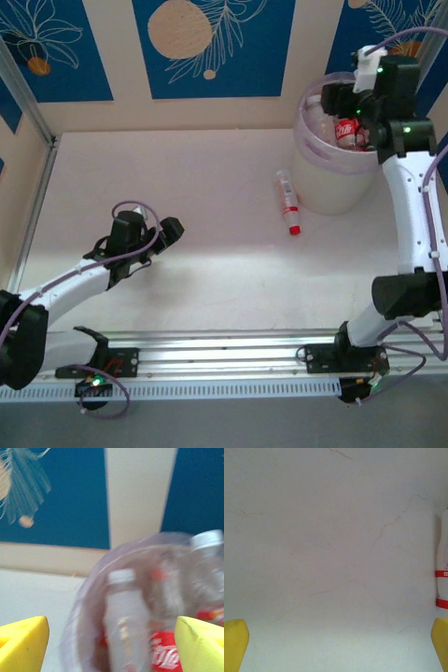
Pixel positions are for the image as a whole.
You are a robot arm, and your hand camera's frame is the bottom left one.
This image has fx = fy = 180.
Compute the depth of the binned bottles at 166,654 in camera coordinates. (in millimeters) It's 207 millimeters away.
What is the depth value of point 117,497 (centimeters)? 39.6 centimeters.
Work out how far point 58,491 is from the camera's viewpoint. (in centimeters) That's 40.4 centimeters.
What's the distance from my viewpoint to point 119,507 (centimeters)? Roughly 41.4 centimeters from the viewpoint.
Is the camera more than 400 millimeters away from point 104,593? no
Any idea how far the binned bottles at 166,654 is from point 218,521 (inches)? Just about 12.9 inches.
